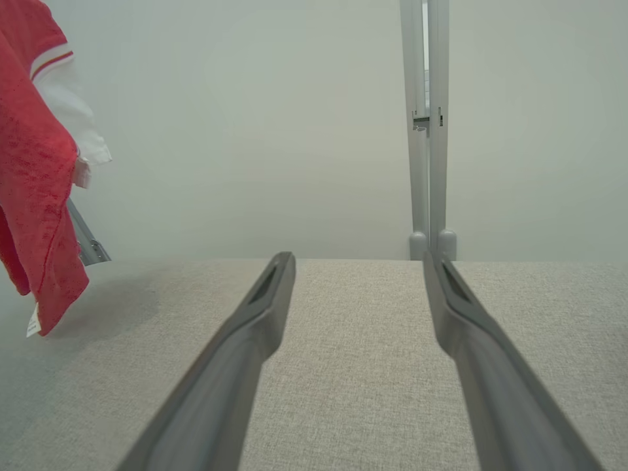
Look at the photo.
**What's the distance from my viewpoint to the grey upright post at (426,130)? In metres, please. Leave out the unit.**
0.485

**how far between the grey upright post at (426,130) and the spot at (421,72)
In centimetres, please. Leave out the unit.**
8.4

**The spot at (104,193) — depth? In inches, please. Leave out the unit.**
32.9

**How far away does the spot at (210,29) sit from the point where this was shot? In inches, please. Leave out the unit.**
20.8

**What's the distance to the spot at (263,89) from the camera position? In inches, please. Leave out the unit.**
21.6

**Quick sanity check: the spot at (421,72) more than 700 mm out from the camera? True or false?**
False.

